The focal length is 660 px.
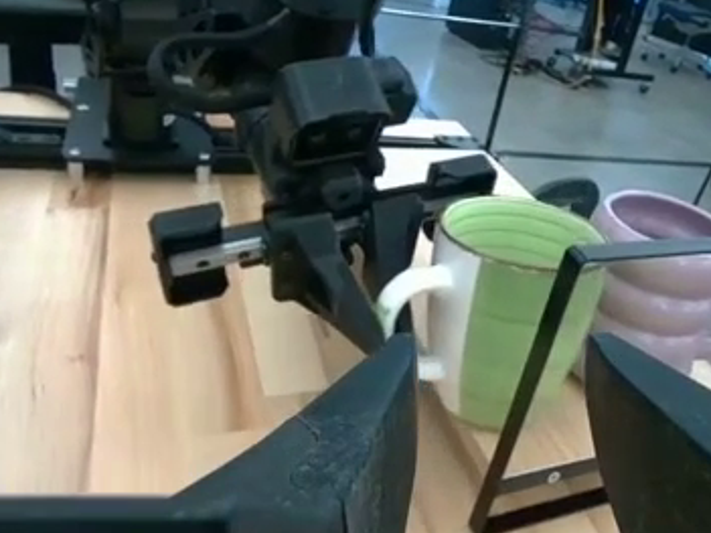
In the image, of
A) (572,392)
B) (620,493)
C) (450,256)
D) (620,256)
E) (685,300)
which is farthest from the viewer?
(572,392)

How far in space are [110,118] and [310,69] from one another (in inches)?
14.81

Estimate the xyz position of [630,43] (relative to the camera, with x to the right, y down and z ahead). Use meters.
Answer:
(1.785, -1.447, 3.990)

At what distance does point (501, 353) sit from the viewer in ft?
1.016

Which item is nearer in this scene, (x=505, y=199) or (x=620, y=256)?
(x=620, y=256)

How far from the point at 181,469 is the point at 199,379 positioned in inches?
2.71

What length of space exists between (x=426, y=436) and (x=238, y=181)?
349 millimetres

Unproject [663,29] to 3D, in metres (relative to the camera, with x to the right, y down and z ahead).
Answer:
(2.238, -1.728, 4.437)

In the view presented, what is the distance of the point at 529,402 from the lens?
294mm

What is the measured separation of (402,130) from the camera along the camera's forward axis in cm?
79.7

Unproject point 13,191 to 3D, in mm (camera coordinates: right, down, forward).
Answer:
(-280, -63, 581)

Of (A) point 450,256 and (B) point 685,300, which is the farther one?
(B) point 685,300

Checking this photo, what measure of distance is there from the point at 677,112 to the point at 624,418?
4.583m

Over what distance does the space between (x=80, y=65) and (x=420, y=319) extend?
0.658m

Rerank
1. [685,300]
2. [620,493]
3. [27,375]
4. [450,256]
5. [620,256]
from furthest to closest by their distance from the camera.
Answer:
[27,375]
[685,300]
[450,256]
[620,256]
[620,493]

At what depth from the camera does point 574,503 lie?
369 mm

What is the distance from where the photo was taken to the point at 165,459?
37.0 centimetres

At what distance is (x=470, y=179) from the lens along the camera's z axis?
14.13 inches

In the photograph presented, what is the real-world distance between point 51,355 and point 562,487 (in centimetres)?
31.3

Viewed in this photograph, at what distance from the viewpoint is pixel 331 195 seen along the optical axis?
1.109 ft

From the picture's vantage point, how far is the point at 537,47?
4248 millimetres

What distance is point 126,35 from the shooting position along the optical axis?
1.807 ft

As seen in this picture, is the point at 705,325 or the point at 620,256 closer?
the point at 620,256
